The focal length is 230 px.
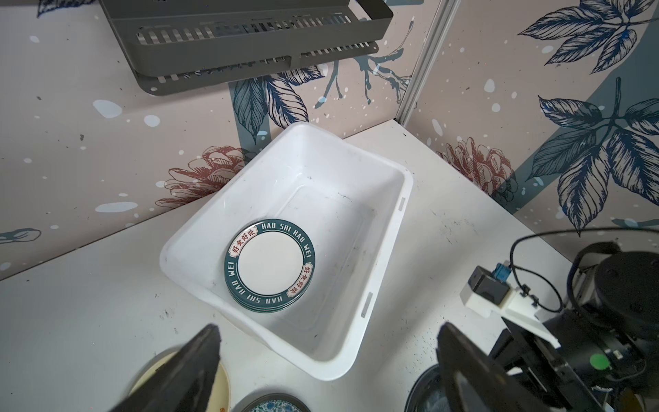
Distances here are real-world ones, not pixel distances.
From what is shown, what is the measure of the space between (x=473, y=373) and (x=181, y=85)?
0.361 m

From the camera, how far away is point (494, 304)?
0.882ft

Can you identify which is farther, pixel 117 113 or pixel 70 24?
pixel 117 113

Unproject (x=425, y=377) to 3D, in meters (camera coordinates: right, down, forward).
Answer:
(0.119, 0.202, 0.283)

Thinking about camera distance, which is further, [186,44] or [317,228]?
[317,228]

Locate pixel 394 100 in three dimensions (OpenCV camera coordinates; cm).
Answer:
(25.1, -35.1, 87.1)

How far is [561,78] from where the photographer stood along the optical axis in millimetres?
549

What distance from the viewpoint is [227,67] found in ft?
1.030

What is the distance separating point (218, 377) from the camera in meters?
0.377

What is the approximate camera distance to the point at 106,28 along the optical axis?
32.1 centimetres

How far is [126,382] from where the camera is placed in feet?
1.196

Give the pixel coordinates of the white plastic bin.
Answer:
(392,250)

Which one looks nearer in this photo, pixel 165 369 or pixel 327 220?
pixel 165 369

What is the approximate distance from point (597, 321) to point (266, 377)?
0.445 meters

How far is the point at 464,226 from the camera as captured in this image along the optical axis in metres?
0.651

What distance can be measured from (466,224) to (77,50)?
85.3cm

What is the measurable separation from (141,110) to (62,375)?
0.413m

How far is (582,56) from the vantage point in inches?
20.05
